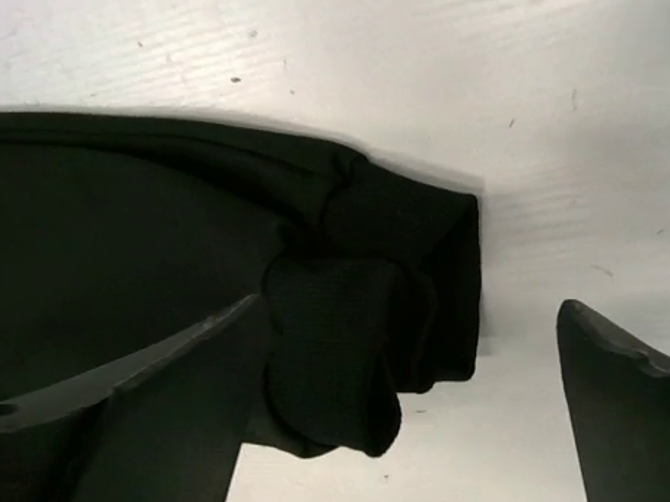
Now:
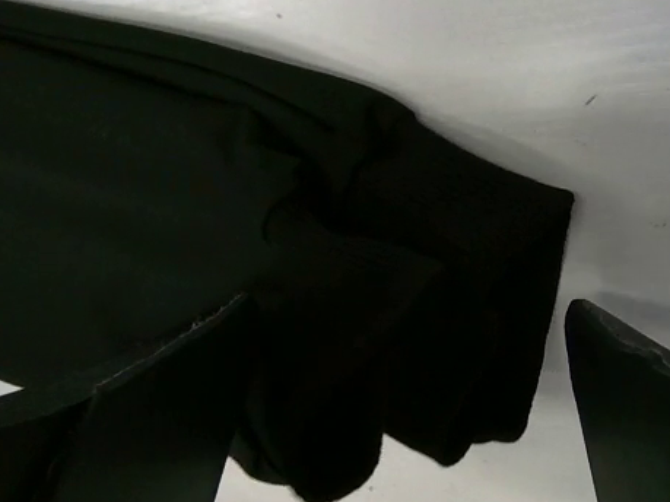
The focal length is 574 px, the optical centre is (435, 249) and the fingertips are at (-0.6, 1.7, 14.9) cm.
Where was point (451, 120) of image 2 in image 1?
[394, 157]
